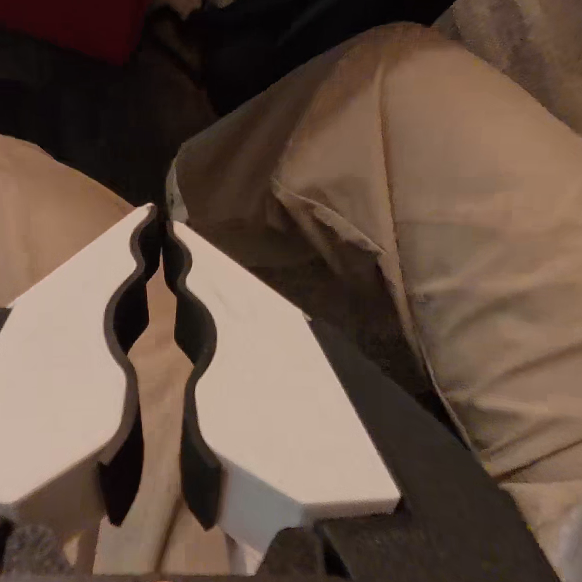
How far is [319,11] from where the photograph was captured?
872mm

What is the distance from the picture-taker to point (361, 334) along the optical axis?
3.247ft

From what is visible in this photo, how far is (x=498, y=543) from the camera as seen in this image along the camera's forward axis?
69 mm

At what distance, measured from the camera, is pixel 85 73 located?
3.013 feet

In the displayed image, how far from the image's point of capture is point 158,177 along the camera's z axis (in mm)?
934

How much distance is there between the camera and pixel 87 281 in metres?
0.098

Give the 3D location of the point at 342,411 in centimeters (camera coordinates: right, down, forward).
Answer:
(0.6, 1.8, 8.2)

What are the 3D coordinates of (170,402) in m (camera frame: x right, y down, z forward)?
(-0.061, 0.054, 0.244)

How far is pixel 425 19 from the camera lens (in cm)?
90.1

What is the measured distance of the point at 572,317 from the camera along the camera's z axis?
1.090 ft

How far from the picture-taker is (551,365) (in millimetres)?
336

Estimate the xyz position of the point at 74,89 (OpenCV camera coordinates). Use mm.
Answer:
(-418, -389, 897)
